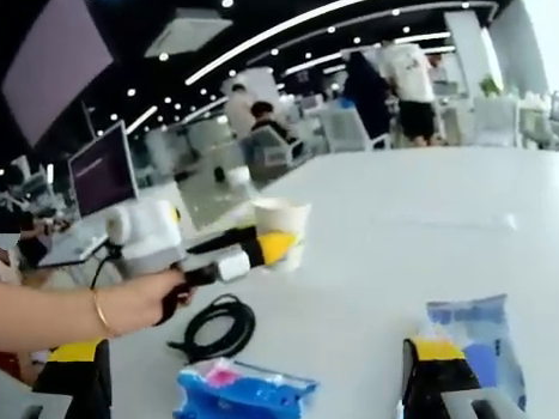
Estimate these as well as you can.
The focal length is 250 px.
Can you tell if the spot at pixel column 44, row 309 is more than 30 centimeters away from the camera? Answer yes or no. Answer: no
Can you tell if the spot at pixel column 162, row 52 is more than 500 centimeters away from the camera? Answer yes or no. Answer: no
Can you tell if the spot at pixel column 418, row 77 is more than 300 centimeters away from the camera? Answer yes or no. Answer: no
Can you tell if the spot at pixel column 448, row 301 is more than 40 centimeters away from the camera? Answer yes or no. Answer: no
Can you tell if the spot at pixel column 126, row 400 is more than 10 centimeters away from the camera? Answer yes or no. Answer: yes
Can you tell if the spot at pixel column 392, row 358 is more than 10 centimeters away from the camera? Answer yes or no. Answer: yes
